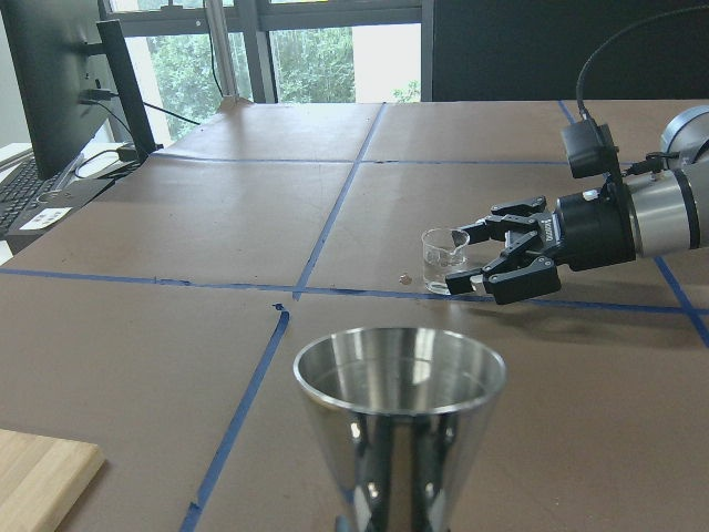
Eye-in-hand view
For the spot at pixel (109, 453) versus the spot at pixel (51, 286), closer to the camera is the spot at pixel (109, 453).
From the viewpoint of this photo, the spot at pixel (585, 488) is 34.9 centimetres away.
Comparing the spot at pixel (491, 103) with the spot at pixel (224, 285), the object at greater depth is the spot at pixel (491, 103).
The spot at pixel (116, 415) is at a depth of 43.0 centimetres.
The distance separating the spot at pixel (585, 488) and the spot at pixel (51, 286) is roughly 59.3 centimetres.
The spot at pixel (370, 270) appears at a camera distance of 60.2 centimetres.
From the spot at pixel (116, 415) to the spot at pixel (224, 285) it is 19.9 centimetres.
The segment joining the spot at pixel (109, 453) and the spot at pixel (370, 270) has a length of 32.4 centimetres.
